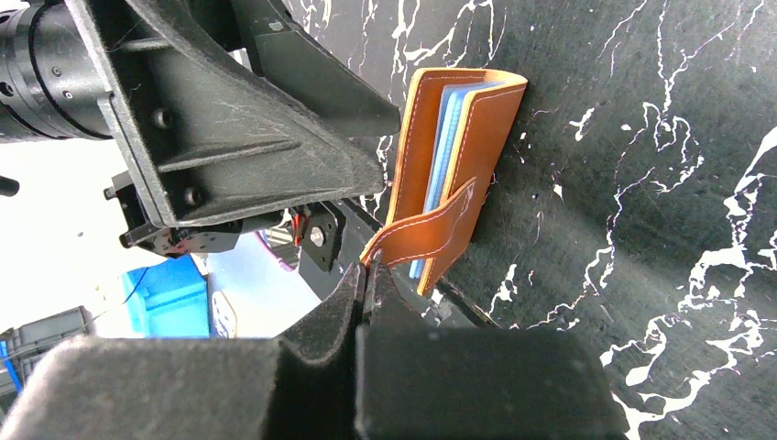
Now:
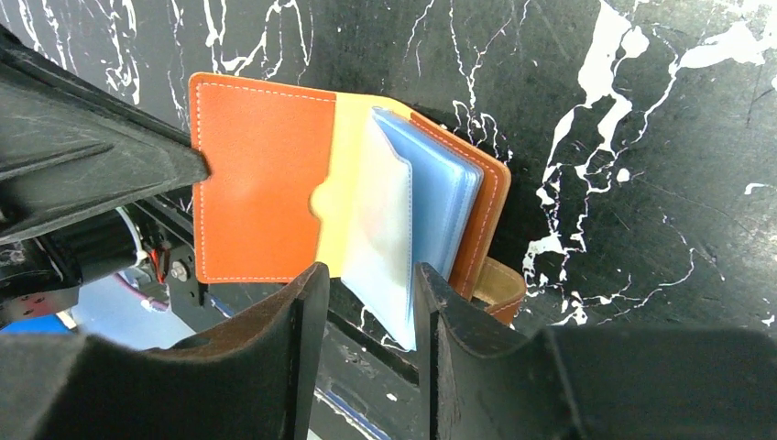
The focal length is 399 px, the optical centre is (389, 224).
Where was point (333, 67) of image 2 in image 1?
[517, 63]
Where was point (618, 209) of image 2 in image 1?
out of view
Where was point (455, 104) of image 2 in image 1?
[646, 105]
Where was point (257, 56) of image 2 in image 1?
[440, 48]
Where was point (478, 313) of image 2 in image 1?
on the gripper
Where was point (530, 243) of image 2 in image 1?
[705, 253]
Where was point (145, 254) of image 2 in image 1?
[289, 217]
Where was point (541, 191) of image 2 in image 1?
[730, 200]
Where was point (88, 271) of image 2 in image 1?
[247, 223]
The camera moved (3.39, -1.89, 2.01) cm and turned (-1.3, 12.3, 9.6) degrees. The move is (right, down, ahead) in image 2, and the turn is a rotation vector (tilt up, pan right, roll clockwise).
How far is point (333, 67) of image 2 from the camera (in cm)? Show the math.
In image 1: (517, 63)
Lens distortion: small
Corrected for the turn = (517, 63) rotated by (1.3, -12.3, -9.6) degrees = (400, 47)
Disparity in x = 400 - 333 = 67 px
Pixels from centre = 400 - 389 = 11 px
Depth = (focal length × move right - pixels from centre × move ahead) / disparity = (399 × 3.39 - 11 × 2.01) / 67 = (1352.61 - 22.11) / 67 = 1330.5 / 67 = 19.9 cm
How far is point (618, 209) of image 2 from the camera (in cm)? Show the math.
In image 1: out of view, so can't triangulate
Estimated depth ≈ 14.5 cm
